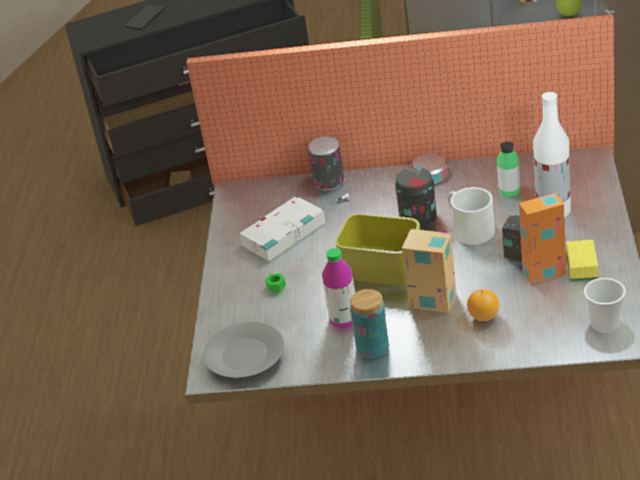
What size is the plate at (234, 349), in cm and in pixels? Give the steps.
Actual size ~ 16.5 cm
Edges: (204, 349), (282, 349)
Size in pixels = 282 - 204 = 78 px
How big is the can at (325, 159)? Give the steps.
Actual size ~ 12.5 cm
Edges: (322, 137), (330, 189)
Size in pixels = sqrt((330 - 322)**2 + (189 - 137)**2) = 53 px
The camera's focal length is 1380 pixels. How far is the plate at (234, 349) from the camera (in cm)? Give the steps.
Depth = focal length * actual size / size in pixels = 1380 * 16.5 / 78 = 291.9 cm
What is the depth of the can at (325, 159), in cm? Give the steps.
Depth = focal length * actual size / size in pixels = 1380 * 12.5 / 53 = 325.5 cm
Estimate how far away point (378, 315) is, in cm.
274.1
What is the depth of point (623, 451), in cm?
350.4
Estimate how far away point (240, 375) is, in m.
2.793
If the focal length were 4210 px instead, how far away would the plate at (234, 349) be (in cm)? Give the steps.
Depth = focal length * actual size / size in pixels = 4210 * 16.5 / 78 = 890.6 cm
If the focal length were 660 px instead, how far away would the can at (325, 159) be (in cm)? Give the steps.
Depth = focal length * actual size / size in pixels = 660 * 12.5 / 53 = 155.7 cm
